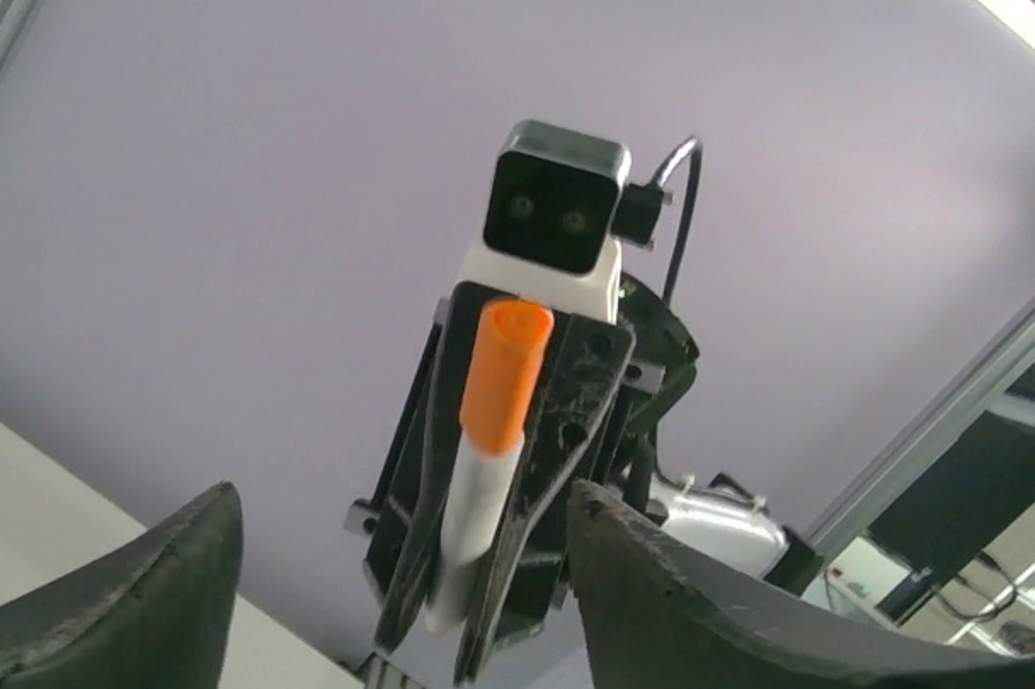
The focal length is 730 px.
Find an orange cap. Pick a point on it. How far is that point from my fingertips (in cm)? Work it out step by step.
Where the fingertips would meet: at (404, 498), depth ≈ 14.9 cm
Orange cap: at (516, 322), depth ≈ 12.6 cm
Forward = object depth - fingertip depth = 12.6 - 14.9 = -2.3 cm
Right of the fingertips ≈ 2.0 cm
Down from the fingertips ≈ -3.3 cm
Straight-line distance = √(forward² + right² + down²) = √((-2.3)² + 2.0² + (-3.3)²) = 4.5 cm
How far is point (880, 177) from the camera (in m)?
0.728
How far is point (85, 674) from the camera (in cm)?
7.7
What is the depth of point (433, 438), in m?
0.210
